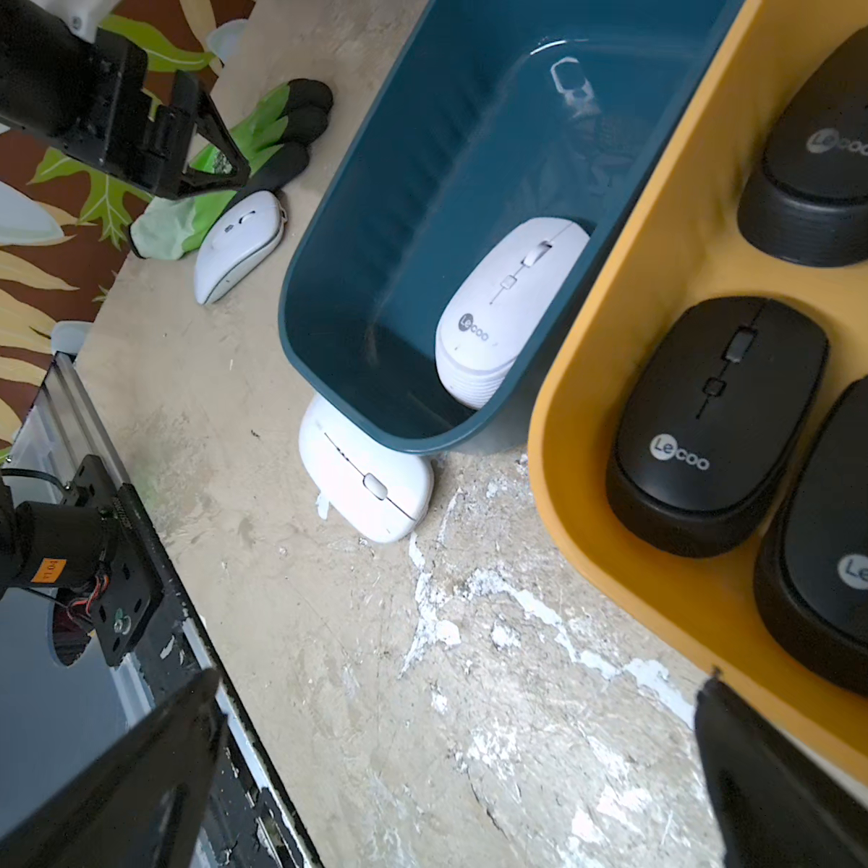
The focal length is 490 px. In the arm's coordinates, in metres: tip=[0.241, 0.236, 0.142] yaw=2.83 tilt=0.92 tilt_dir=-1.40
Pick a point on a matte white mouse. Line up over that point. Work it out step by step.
Matte white mouse: at (375, 480)
Going straight down, the gripper lands at: (614, 655)
Gap right in the image: about -0.111 m
Gap up in the image: about 0.077 m
Image right, in the arm's axes = (cos(yaw), sin(yaw)) = (cos(2.83), sin(2.83)) = (-0.952, 0.307)
Image up, in the arm's axes = (-sin(yaw), cos(yaw)) = (-0.307, -0.952)
Move = gap right * image right + gap up * image up = -0.111 * (-0.952, 0.307) + 0.077 * (-0.307, -0.952) = (0.082, -0.107) m
Goal = tip + move = (0.241, 0.236) + (0.082, -0.107) = (0.323, 0.129) m
Distance to move = sqrt(0.082^2 + (-0.107)^2) = 0.135 m
Lined up already (within 0.02 m)? 0.135 >= 0.02, so no
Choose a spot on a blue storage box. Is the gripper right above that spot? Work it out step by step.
Blue storage box: at (524, 116)
Going straight down, the gripper lands at: (614, 655)
Gap right in the image: about -0.020 m
Gap up in the image: about 0.275 m
Image right, in the arm's axes = (cos(yaw), sin(yaw)) = (cos(2.83), sin(2.83)) = (-0.952, 0.307)
Image up, in the arm's axes = (-sin(yaw), cos(yaw)) = (-0.307, -0.952)
Move = gap right * image right + gap up * image up = -0.020 * (-0.952, 0.307) + 0.275 * (-0.307, -0.952) = (-0.065, -0.268) m
Goal = tip + move = (0.241, 0.236) + (-0.065, -0.268) = (0.176, -0.032) m
Distance to move = sqrt((-0.065)^2 + (-0.268)^2) = 0.276 m
Lined up (within 0.02 m)? 0.276 >= 0.02, so no
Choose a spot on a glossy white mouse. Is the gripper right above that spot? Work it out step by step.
Glossy white mouse: at (244, 236)
Going straight down, the gripper lands at: (614, 655)
Gap right in the image: about -0.256 m
Gap up in the image: about 0.281 m
Image right, in the arm's axes = (cos(yaw), sin(yaw)) = (cos(2.83), sin(2.83)) = (-0.952, 0.307)
Image up, in the arm's axes = (-sin(yaw), cos(yaw)) = (-0.307, -0.952)
Move = gap right * image right + gap up * image up = -0.256 * (-0.952, 0.307) + 0.281 * (-0.307, -0.952) = (0.157, -0.346) m
Goal = tip + move = (0.241, 0.236) + (0.157, -0.346) = (0.398, -0.110) m
Distance to move = sqrt(0.157^2 + (-0.346)^2) = 0.380 m
Lined up (within 0.02 m)? 0.380 >= 0.02, so no
